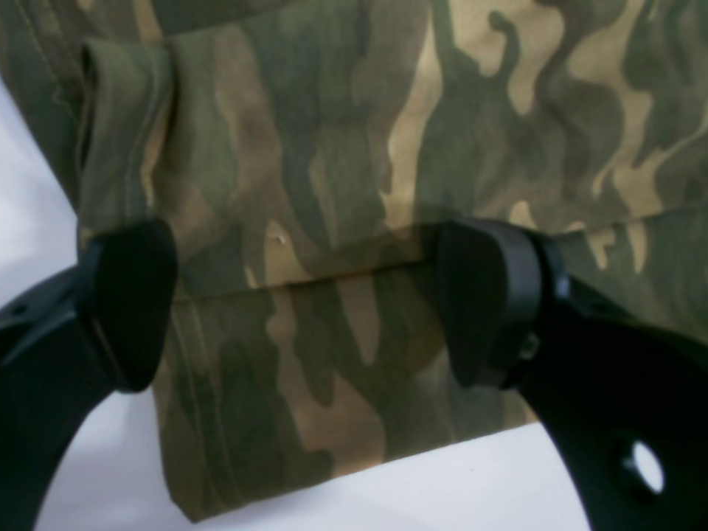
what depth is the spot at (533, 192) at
about 13.0 centimetres

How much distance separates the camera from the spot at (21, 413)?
about 5.8 centimetres

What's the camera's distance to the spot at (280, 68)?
about 11.0 centimetres

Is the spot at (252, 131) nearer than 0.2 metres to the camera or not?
yes

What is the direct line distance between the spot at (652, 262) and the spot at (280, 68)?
about 13.3 centimetres

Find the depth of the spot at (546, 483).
about 14.1 centimetres

